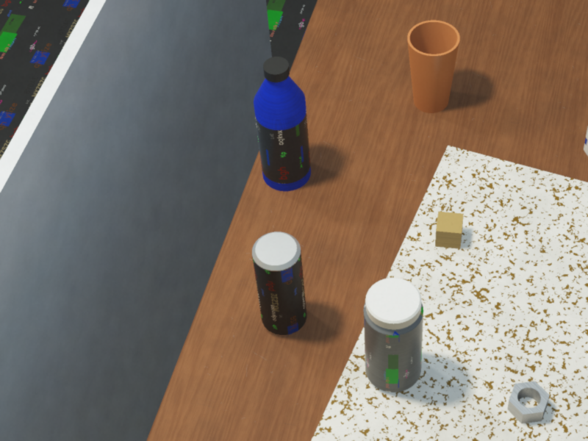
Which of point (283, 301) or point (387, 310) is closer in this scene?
point (387, 310)

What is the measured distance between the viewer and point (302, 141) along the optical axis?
1465 mm

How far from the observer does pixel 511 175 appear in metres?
1.510

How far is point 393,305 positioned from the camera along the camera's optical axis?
122.8 cm

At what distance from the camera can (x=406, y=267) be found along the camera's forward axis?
1.430 meters

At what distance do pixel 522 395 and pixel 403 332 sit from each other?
173mm

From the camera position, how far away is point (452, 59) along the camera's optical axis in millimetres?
1516

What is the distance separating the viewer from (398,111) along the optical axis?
62.84 inches

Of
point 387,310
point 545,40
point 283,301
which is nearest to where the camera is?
point 387,310

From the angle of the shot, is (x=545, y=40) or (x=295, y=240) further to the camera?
(x=545, y=40)

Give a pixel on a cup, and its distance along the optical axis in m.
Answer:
(432, 67), 1.514 m

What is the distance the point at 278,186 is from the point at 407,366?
33.8 cm

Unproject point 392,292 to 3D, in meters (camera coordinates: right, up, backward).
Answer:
(0.102, -0.074, -1.238)

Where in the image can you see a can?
(280,283)

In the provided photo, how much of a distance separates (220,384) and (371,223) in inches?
11.27

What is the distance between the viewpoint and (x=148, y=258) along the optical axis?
73.04 inches

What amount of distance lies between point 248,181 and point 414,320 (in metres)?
0.388

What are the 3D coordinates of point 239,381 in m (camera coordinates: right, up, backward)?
(-0.061, -0.181, -1.348)

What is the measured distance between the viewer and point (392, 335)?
1229 mm
